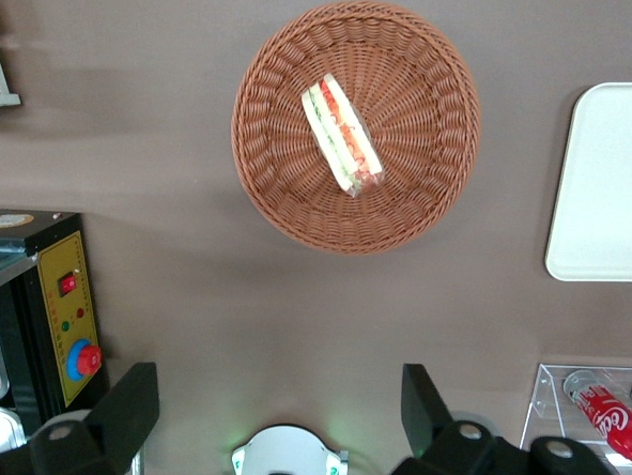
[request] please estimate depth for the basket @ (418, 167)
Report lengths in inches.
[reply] Roughly 21.3 inches
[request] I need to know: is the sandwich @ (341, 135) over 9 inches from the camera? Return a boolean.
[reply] True
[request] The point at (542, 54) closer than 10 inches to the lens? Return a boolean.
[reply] False
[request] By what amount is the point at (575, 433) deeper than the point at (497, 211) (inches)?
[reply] Roughly 4.4 inches
